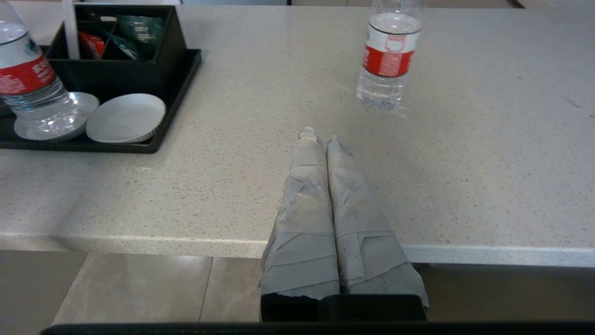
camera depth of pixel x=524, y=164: 377 mm.
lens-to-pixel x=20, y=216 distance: 329 mm.
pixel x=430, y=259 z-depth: 321 mm.
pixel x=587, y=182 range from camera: 359 mm.
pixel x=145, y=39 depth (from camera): 467 mm.
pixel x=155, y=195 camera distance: 348 mm.
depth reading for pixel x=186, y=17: 642 mm.
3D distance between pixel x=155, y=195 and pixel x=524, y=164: 459 mm.
